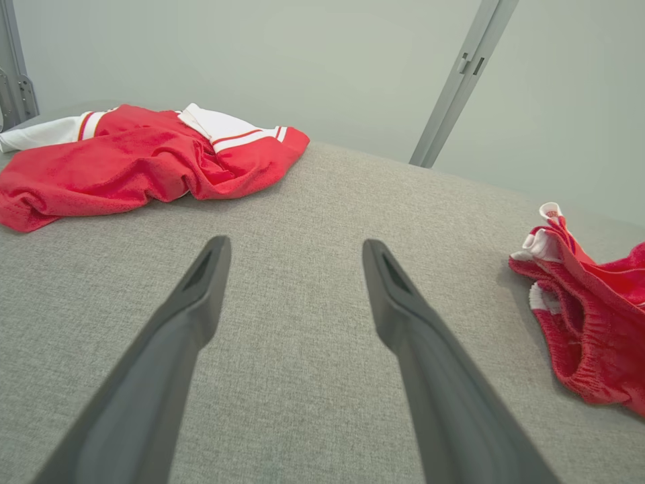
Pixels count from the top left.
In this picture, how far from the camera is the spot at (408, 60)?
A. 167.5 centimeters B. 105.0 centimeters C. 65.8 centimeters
C

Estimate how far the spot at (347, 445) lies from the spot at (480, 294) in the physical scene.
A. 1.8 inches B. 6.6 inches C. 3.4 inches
B

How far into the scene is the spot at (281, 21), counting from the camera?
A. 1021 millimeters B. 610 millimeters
B

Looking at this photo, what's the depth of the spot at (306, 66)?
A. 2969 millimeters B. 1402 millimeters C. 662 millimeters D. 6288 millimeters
C

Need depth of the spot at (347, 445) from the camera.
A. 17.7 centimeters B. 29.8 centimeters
A

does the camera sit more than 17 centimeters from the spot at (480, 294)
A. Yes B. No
A

